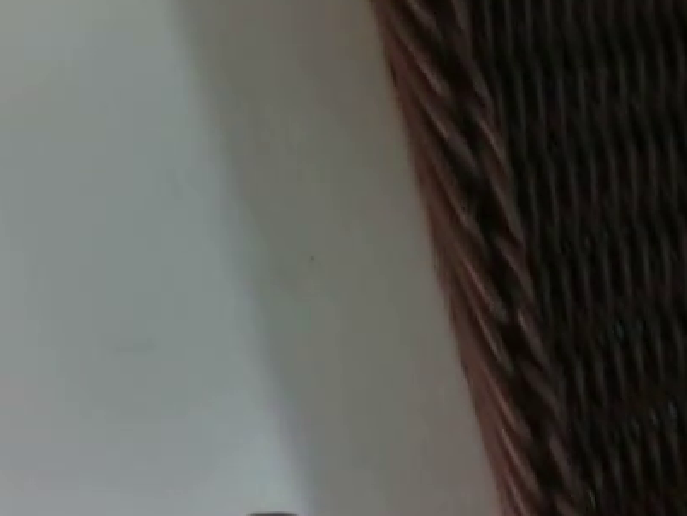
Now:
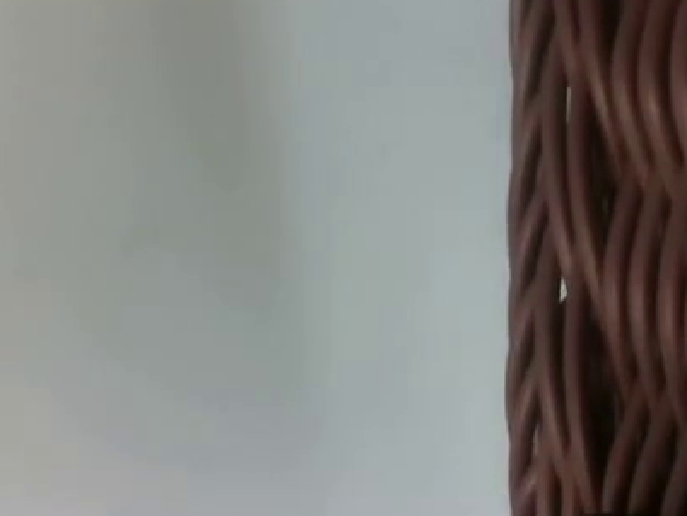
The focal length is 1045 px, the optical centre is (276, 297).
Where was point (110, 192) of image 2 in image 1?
[252, 206]
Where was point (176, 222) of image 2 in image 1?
[353, 234]
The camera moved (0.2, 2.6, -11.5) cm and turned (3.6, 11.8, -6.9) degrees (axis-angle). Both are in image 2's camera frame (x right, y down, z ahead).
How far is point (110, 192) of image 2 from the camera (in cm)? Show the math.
Same point in image 1: (252, 206)
Lens distortion: small
Corrected for the turn = (252, 206) rotated by (-3.6, -11.8, 6.9) degrees = (41, 255)
Disparity in x = 41 - 110 = -69 px
Pixels from centre = 41 - 276 = -235 px
Depth = (focal length * move right - pixels from centre * move ahead) / disparity = (1045 * 0.2 - (-235) * (-11.5)) / (-69) = (209 - 2702.5) / (-69) = -2493.5 / (-69) = 36.1 cm
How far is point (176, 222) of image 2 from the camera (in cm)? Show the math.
Same point in image 1: (353, 234)
Lens distortion: small
Corrected for the turn = (353, 234) rotated by (-3.6, -11.8, 6.9) degrees = (140, 296)
Disparity in y = 296 - 222 = 74 px
Pixels from centre = 296 - 297 = -1 px
Depth = (focal length * move down - pixels from centre * move ahead) / disparity = (1045 * 2.6 - (-1) * (-11.5)) / 74 = (2717 - 11.5) / 74 = 2705.5 / 74 = 36.6 cm
